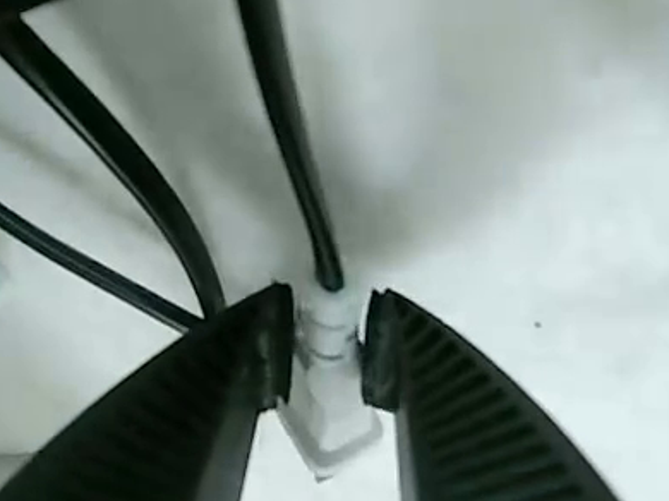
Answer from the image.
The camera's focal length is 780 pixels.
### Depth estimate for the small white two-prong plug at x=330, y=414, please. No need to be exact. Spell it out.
fourteen centimetres

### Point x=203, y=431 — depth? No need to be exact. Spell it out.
ten centimetres

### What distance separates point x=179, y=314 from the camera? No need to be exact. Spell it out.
fourteen centimetres

